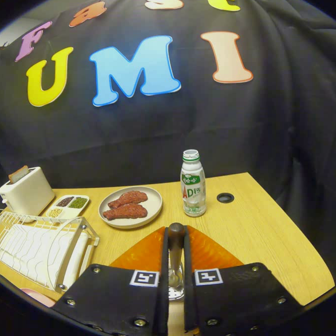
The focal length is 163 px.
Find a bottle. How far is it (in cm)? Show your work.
Location: (193, 183)
Endpoints: (181, 184), (205, 182)
Size in pixels = √((205 - 181)² + (184 - 182)²) = 24 px
Real size ≈ 5.9 cm
Depth = focal length × real size / size in pixels = 163 × 5.9 / 24 = 40.1 cm
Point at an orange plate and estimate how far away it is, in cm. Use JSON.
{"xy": [148, 254], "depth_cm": 8.8}
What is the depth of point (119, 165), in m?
0.67
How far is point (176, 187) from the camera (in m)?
0.62
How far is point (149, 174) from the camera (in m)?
0.69
